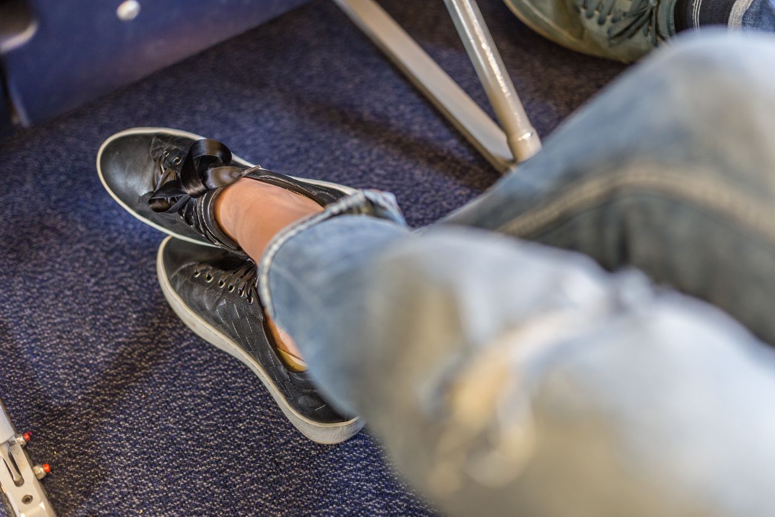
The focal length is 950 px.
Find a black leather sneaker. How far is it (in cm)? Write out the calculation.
Location: (185, 181)
Endpoints: (97, 167), (350, 193)
Apparent size = sqrt((350 - 97)^2 + (193 - 167)^2) = 254 px
Real size: about 27.9 cm
Depth = focal length * real size / apparent size = 950 * 27.9 / 254 = 104.4 cm
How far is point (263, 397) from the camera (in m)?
1.006
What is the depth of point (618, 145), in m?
0.682
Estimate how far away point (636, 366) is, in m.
0.589
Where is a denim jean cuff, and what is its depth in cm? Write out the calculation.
Location: (330, 211)
Endpoints: (259, 271), (389, 193)
Apparent size = sqrt((389 - 259)^2 + (271 - 193)^2) = 152 px
Real size: about 11.9 cm
Depth = focal length * real size / apparent size = 950 * 11.9 / 152 = 74.4 cm
